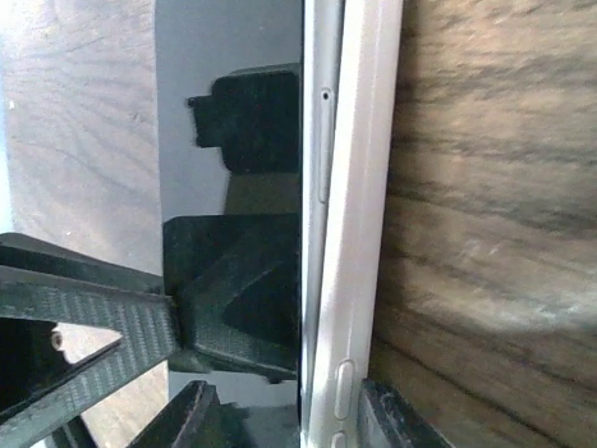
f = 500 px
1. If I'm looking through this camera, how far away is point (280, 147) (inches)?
3.7
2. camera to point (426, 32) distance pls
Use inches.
3.5
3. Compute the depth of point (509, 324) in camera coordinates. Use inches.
3.2
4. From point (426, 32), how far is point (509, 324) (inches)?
2.1
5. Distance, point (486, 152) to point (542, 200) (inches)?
0.5
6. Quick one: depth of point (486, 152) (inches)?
3.3
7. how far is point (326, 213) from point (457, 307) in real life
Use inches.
1.1
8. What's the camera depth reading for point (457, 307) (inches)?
3.5
